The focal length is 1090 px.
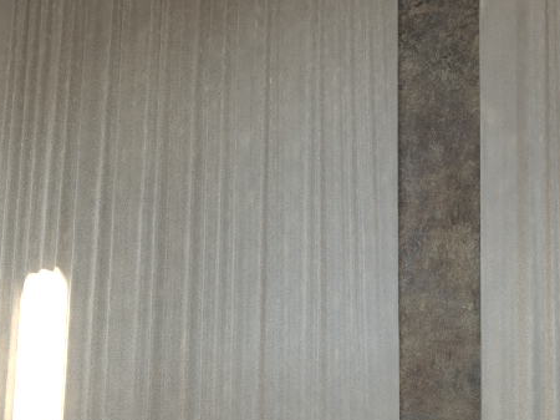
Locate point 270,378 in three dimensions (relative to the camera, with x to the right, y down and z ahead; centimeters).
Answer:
(-11, 183, 1192)

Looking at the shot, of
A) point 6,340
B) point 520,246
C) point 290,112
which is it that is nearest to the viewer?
point 520,246

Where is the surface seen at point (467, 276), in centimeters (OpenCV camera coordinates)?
(197, 68, 1145)

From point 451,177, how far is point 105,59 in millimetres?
4827

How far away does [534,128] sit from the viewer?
11.4 m

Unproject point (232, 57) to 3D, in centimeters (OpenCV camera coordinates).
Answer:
(-54, -176, 1341)

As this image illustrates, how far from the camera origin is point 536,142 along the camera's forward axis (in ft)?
37.3

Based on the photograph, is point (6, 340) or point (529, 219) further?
point (6, 340)

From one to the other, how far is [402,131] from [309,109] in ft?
3.67

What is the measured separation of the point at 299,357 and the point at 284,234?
142 centimetres

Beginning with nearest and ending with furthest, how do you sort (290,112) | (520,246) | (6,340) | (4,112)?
(520,246), (290,112), (6,340), (4,112)

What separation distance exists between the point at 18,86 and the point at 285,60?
369 centimetres

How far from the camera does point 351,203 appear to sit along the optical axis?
12.1m

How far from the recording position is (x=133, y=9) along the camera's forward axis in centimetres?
1423

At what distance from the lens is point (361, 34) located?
1271 cm

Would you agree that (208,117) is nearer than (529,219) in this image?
No

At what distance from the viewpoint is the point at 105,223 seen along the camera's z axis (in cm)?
1349

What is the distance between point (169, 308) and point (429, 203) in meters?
3.24

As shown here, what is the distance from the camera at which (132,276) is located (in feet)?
43.0

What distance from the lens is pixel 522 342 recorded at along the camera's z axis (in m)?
10.8

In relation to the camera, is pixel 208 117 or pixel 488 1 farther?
pixel 208 117

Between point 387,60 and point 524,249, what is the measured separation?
279 cm

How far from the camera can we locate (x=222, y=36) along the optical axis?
13.5 metres
